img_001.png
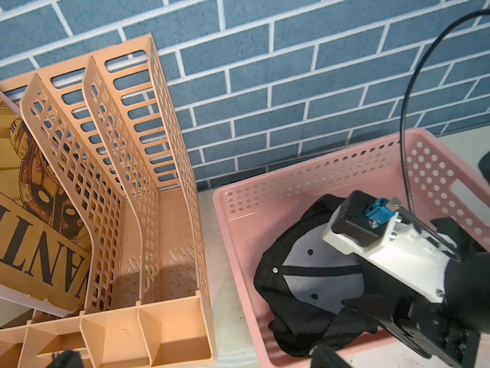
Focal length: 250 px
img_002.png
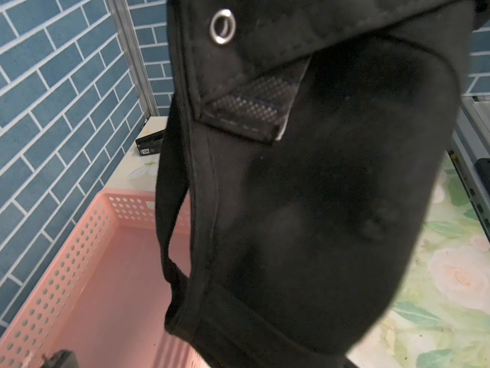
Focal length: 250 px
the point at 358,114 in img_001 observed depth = 505mm.
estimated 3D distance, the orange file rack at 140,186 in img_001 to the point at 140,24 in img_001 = 209mm.
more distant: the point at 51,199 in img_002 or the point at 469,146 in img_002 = The point at 469,146 in img_002.
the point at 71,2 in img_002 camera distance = 475mm.
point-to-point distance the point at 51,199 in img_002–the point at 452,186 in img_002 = 728mm.
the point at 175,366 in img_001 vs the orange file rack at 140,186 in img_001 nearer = The point at 175,366 in img_001.
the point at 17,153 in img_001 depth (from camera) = 287mm.
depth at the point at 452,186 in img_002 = 512mm.
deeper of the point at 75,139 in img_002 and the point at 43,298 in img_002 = The point at 75,139 in img_002.
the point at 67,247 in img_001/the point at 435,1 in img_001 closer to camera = The point at 67,247 in img_001.
